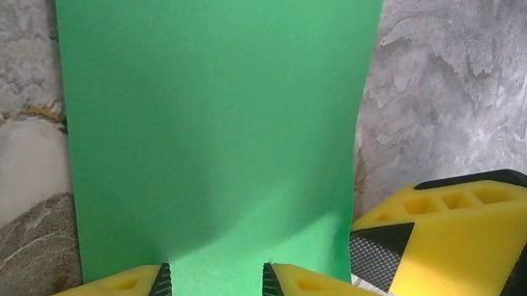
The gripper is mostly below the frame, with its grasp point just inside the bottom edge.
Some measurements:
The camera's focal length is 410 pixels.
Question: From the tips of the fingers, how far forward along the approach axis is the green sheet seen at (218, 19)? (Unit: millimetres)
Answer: 16 millimetres along the approach axis.

